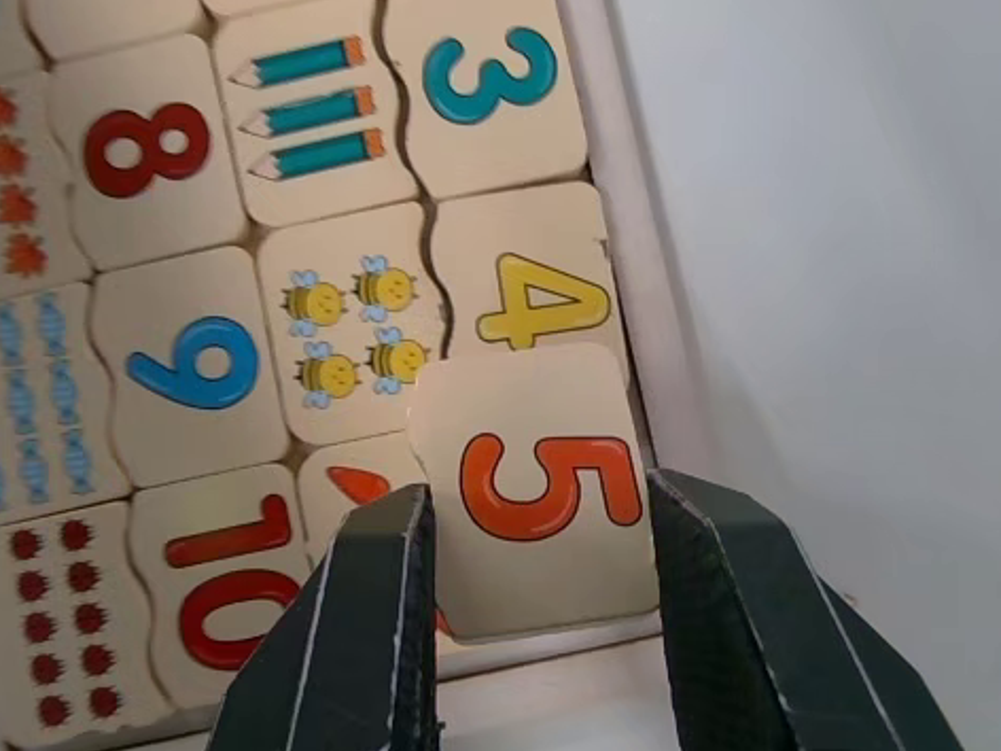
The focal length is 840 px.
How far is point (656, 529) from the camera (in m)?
0.098
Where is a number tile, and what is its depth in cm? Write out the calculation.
Pixel: (524, 435)
Edge pixels: (509, 356), (556, 627)
Size in pixels = √((556 - 509)² + (627 - 356)²) = 275 px
True size ≈ 3.4 cm
Depth = focal length × true size / size in pixels = 840 × 3.4 / 275 = 10.4 cm
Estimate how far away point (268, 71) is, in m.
0.136
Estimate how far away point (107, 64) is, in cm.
13.8
